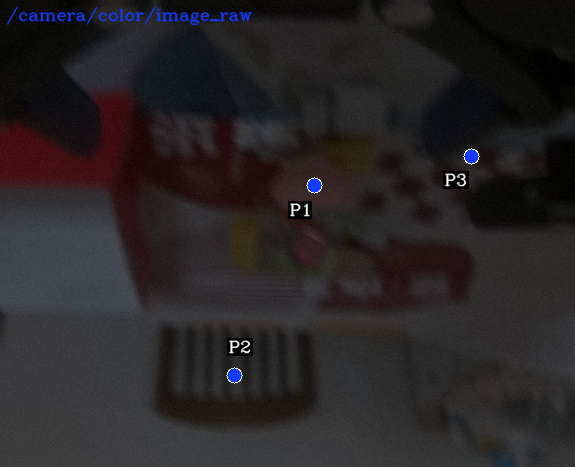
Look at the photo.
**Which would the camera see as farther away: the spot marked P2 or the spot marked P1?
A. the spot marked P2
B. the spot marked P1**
A

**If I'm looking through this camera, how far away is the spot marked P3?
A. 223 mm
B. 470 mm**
B

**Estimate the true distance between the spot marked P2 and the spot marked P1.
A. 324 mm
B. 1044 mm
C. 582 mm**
B

